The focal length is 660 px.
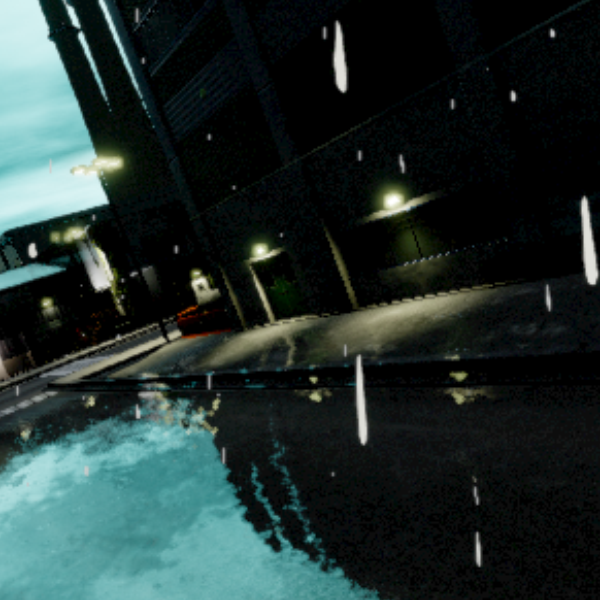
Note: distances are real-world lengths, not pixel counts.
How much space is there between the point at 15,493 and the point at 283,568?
9805mm

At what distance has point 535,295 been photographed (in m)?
13.4

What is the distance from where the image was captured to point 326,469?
852cm

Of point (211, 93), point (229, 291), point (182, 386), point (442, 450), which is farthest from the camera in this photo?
point (229, 291)

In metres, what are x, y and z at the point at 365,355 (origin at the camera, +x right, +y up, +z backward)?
(1.63, -1.30, -15.36)

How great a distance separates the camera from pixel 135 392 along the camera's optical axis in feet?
74.5

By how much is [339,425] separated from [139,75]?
71.1ft

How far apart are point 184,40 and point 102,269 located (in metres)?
42.1

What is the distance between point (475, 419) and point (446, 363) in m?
2.30

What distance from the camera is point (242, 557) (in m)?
6.96

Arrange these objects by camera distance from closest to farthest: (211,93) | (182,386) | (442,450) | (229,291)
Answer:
(442,450) → (182,386) → (211,93) → (229,291)

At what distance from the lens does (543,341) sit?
10869mm

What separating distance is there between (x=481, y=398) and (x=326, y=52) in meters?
12.7

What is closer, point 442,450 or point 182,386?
point 442,450

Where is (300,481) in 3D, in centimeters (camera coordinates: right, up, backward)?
(5, -231, -847)

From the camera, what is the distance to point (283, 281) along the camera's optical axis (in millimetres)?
24903

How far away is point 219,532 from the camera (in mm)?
7867

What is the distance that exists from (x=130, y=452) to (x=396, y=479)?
8.07 m

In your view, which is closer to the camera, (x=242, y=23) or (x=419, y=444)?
(x=419, y=444)

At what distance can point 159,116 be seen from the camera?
89.7 ft

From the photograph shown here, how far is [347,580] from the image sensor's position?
223 inches

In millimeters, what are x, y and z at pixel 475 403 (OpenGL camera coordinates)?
(2419, -1397, -8733)
